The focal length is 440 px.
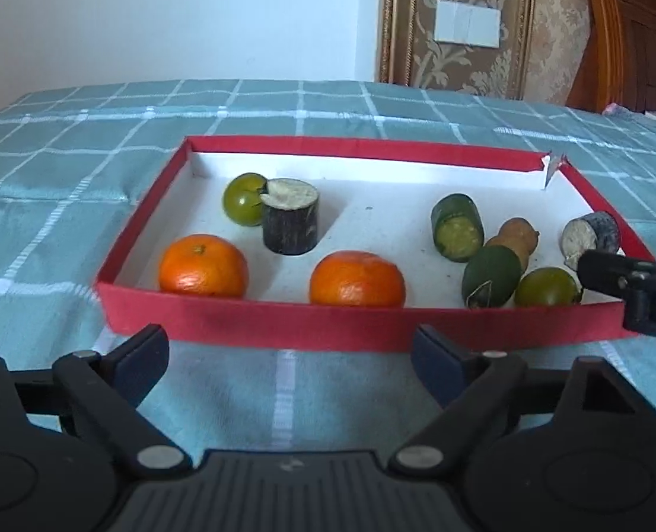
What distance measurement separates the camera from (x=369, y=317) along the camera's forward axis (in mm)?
182

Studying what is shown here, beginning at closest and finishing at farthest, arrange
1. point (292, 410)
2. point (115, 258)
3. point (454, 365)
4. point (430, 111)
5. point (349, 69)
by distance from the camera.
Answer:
1. point (454, 365)
2. point (292, 410)
3. point (115, 258)
4. point (430, 111)
5. point (349, 69)

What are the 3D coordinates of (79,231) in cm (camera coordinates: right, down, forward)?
(-16.7, -2.1, 26.3)

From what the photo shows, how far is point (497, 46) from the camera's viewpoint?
84.1cm

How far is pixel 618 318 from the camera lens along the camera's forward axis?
197 mm

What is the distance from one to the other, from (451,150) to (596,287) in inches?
7.60

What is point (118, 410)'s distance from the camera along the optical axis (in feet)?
0.237

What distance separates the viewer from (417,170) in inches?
13.30

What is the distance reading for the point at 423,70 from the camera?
0.823 m

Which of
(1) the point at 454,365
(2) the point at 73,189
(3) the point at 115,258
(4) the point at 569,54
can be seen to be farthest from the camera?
(4) the point at 569,54

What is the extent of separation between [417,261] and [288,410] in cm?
12.6

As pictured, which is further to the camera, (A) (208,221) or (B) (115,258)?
(A) (208,221)

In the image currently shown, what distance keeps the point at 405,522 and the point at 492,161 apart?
335 mm

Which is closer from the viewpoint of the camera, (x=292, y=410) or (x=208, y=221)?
(x=292, y=410)

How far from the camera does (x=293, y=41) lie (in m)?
0.794

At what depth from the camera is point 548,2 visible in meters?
0.864

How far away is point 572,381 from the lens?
3.32 inches

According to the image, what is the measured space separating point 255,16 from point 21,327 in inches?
29.77

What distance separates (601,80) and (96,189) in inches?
44.90

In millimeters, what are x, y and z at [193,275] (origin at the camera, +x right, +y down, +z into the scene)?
(-58, 5, 185)

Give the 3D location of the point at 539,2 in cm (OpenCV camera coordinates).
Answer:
(54.2, -62.9, 85.9)

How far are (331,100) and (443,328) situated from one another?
0.420 m

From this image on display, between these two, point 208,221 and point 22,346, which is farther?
point 208,221
